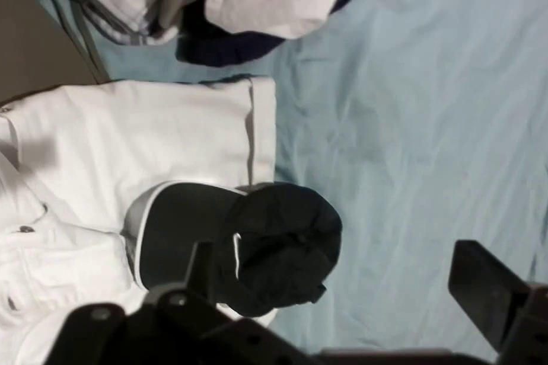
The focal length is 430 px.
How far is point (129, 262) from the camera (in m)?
0.412
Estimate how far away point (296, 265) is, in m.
0.493
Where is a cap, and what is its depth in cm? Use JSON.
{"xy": [289, 237], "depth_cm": 49.8}
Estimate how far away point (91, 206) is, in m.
0.372
